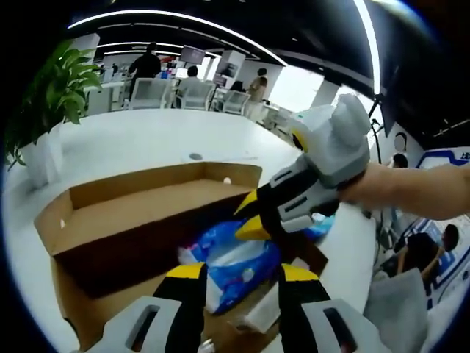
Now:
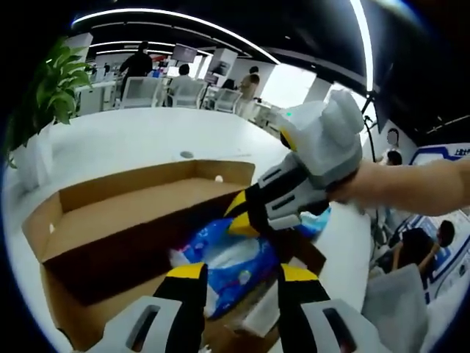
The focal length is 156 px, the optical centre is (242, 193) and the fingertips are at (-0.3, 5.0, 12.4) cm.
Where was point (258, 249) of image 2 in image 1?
[262, 249]
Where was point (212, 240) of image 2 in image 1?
[220, 240]
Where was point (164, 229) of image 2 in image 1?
[174, 228]
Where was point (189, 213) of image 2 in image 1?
[196, 215]
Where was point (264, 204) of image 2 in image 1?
[276, 206]
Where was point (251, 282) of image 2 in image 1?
[254, 280]
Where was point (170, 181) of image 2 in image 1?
[179, 182]
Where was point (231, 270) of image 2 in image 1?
[235, 267]
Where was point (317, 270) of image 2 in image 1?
[318, 270]
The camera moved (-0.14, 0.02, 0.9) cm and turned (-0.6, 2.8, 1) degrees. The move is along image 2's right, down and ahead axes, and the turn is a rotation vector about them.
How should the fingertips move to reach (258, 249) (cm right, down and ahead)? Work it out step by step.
Match in image 1: (262, 249)
Lens distortion: small
Corrected for the turn = (262, 249) rotated by (0.6, -2.8, -1) degrees = (255, 247)
Parallax in x = 255 - 258 = -3 px, too small to triangulate
Depth by eye ~ 18.9 cm
Right of the camera ~ 2.0 cm
Down from the camera ~ 7.1 cm
From the fingertips = (right, down, depth) - fingertips = (2.0, 7.1, 18.9) - (-0.3, 5.0, 12.4) = (2.3, 2.1, 6.5) cm
Between the fingers? no
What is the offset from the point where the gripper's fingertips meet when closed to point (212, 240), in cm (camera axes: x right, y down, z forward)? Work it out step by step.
Match in image 1: (220, 240)
Lens distortion: small
Corrected for the turn = (220, 240) rotated by (0.6, -2.8, -1) degrees = (213, 239)
Parallax in x = 213 - 212 = 1 px, too small to triangulate
Depth by eye ~ 18.0 cm
Right of the camera ~ -3.6 cm
Down from the camera ~ 5.6 cm
From the fingertips = (right, down, depth) - fingertips = (-3.6, 5.6, 18.0) - (-0.3, 5.0, 12.4) = (-3.3, 0.6, 5.6) cm
Between the fingers? no
